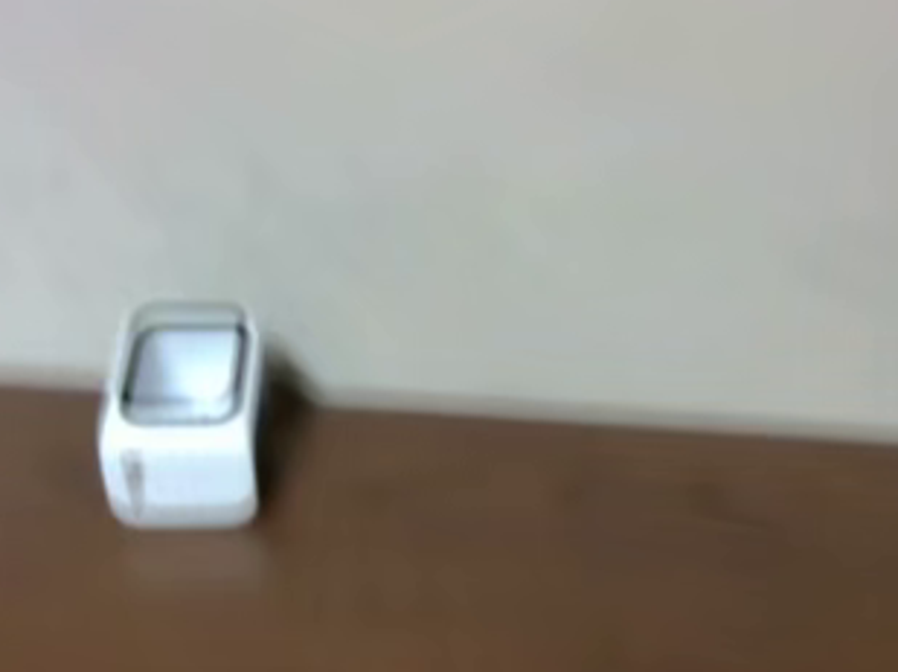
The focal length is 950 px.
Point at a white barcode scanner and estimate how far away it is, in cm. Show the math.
Pixel: (184, 391)
Endpoints: (181, 304), (181, 528)
Apparent size = 528 - 304 = 224 px
True size ≈ 14.4 cm
Distance = focal length * true size / apparent size = 950 * 14.4 / 224 = 61.1 cm
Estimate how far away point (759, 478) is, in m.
0.649
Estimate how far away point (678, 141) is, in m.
0.577
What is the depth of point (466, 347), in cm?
67.0
